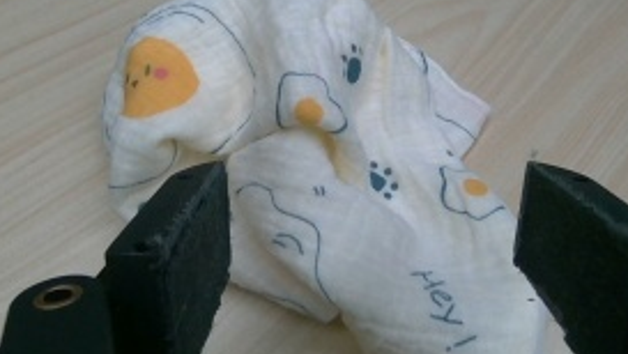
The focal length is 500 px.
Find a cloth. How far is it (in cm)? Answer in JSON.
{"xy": [267, 79], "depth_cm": 17.2}
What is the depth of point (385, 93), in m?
0.211
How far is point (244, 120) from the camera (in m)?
0.187
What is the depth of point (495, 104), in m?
0.245
